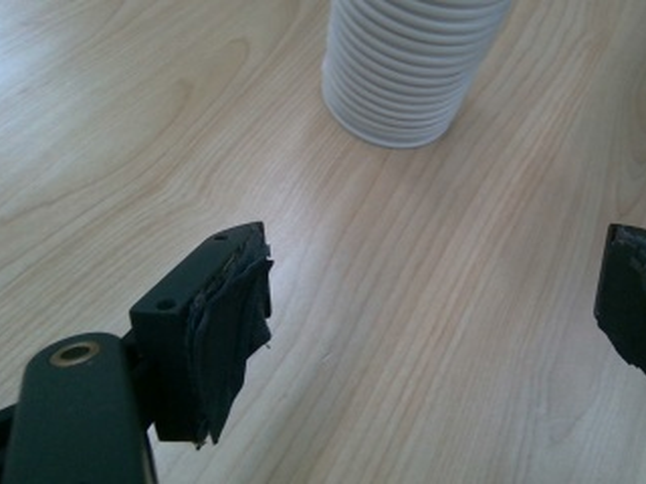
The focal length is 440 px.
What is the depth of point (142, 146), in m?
0.191
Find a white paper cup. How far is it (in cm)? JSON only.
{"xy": [408, 45], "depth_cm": 16.8}
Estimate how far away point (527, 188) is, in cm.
23.0
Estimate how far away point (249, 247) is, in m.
0.096
